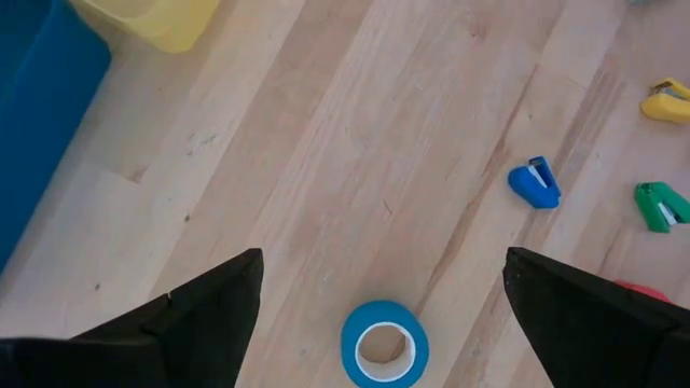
Operator: How far is it, along the gripper's heading, from the fingertips to the blue clip, in cm? Tell me briefly.
Robot: It's 15.1 cm.
Operator: From the wrist camera, does the blue clip show up left or right of the gripper? Tell me briefly.
Robot: Right.
